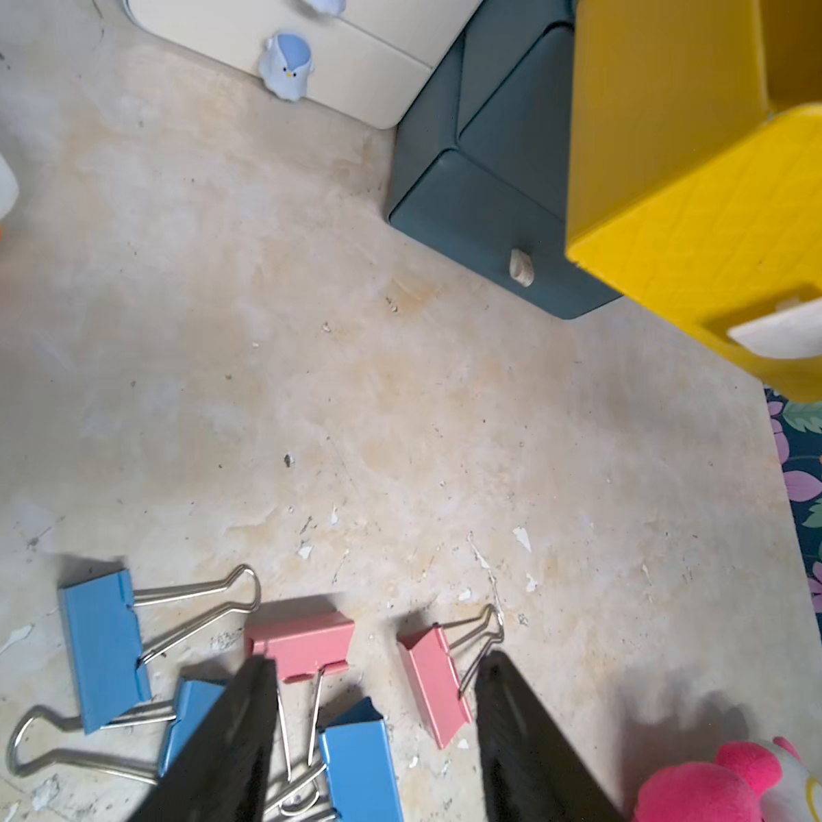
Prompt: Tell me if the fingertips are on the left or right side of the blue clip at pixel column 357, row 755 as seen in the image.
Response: Right

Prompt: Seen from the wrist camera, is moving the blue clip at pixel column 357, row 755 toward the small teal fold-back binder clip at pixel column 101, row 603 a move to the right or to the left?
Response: Left

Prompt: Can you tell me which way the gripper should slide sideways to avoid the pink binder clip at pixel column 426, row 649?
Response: Left

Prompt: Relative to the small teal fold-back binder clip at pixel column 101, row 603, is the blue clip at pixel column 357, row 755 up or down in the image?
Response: Down

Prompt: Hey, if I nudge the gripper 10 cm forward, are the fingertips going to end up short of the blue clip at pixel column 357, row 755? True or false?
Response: False

